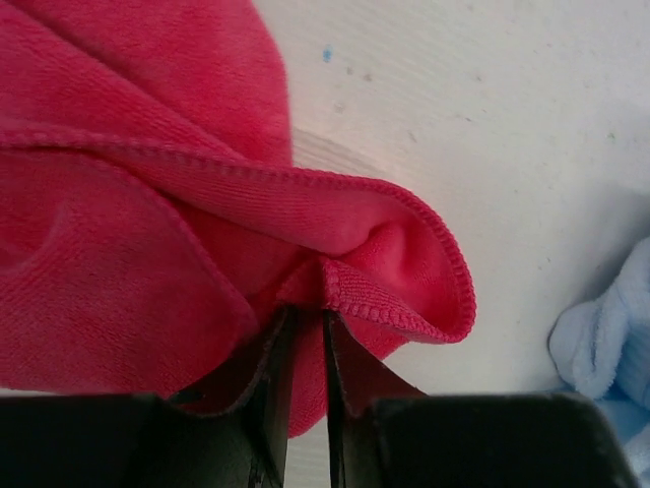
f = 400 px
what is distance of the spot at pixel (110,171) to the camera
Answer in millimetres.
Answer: about 116 millimetres
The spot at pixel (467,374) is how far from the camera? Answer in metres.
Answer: about 0.201 metres
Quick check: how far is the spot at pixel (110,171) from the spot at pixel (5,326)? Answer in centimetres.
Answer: about 5.8 centimetres
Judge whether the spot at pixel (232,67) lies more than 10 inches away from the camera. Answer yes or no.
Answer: no
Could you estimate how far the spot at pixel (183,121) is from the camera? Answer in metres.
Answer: about 0.123 metres
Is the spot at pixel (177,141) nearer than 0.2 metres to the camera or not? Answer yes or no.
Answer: yes
